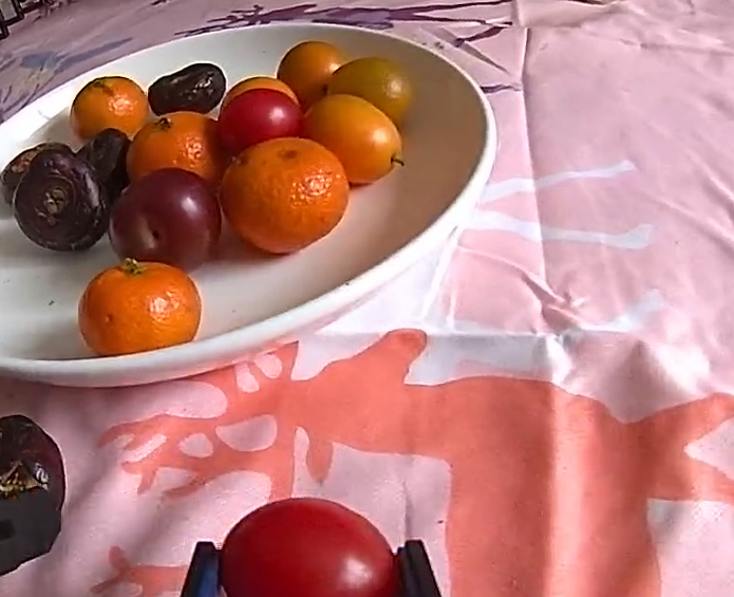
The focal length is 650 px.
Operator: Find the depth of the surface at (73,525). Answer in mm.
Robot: 168mm
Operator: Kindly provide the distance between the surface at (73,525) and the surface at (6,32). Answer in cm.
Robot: 56.7cm
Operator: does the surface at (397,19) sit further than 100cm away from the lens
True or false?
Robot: False
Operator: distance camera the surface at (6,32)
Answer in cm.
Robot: 53.7cm
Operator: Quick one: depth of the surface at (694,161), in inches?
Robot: 10.6in
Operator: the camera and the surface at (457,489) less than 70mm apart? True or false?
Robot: False
